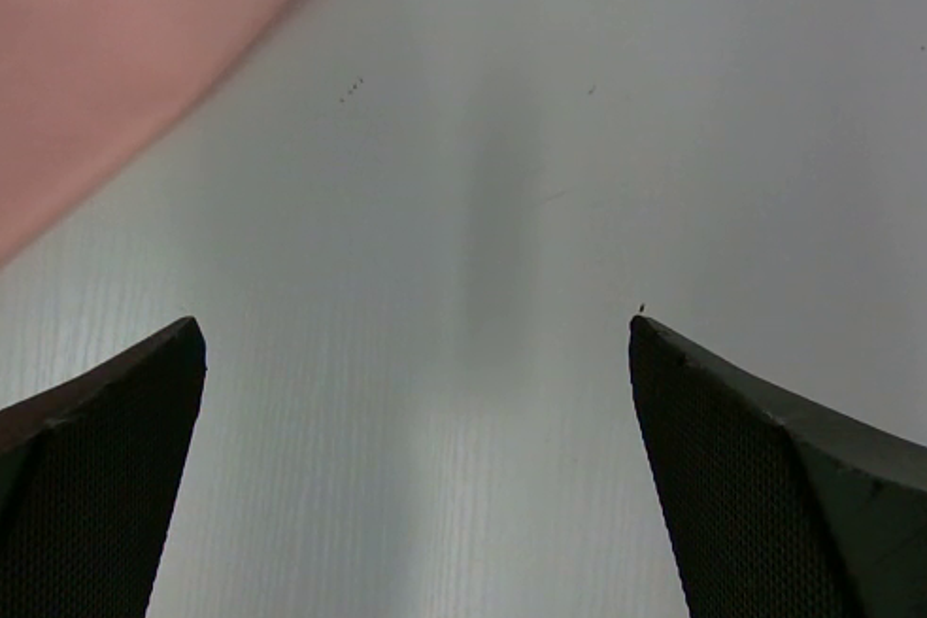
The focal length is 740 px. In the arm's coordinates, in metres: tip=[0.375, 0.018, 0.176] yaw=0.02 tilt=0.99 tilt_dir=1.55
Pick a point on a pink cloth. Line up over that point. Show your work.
Pink cloth: pixel (34, 2)
Spot straight below the gripper: (390, 310)
Offset right in the image ≈ -0.153 m
Offset up in the image ≈ 0.133 m
Image right, in the arm's axes = (cos(yaw), sin(yaw)) = (cos(0.02), sin(0.02)) = (1.000, 0.020)
Image up, in the arm's axes = (-sin(yaw), cos(yaw)) = (-0.020, 1.000)
Move = offset right × image right + offset up × image up = -0.153 × (1.000, 0.020) + 0.133 × (-0.020, 1.000) = (-0.156, 0.130) m
Target = tip + move = (0.375, 0.018) + (-0.156, 0.130) = (0.219, 0.148) m
Distance to move = √((-0.156)² + 0.130²) = 0.203 m
Lined up before moving (within 0.02 m)? 0.203 ≥ 0.02, so no
